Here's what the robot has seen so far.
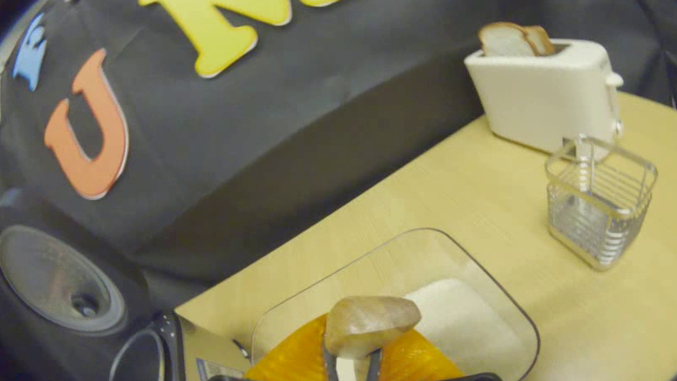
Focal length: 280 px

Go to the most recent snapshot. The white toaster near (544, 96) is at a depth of 11 inches.
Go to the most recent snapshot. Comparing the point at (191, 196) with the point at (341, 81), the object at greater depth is the point at (191, 196).
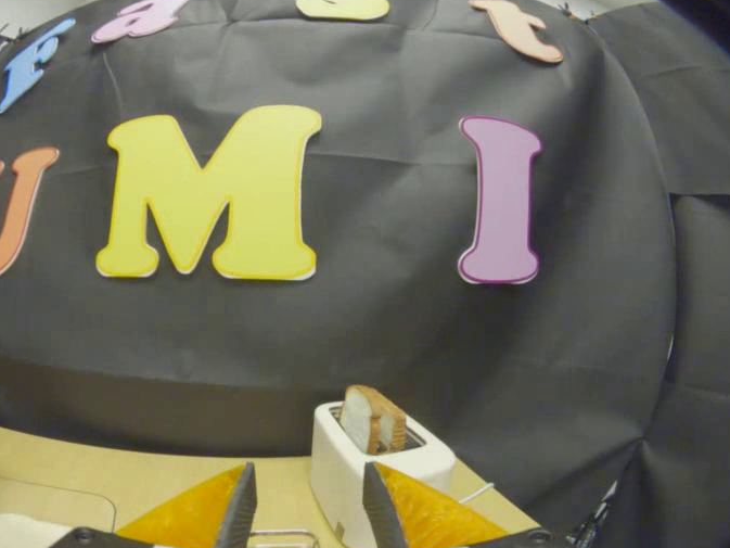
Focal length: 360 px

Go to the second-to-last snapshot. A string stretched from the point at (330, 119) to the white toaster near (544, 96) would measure 13 inches.
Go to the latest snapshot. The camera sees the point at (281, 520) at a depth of 14 inches.
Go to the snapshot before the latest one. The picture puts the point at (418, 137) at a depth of 19 inches.
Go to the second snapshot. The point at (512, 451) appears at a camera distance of 23 inches.
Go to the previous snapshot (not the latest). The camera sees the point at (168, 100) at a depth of 15 inches.
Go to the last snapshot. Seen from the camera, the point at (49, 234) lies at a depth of 17 inches.
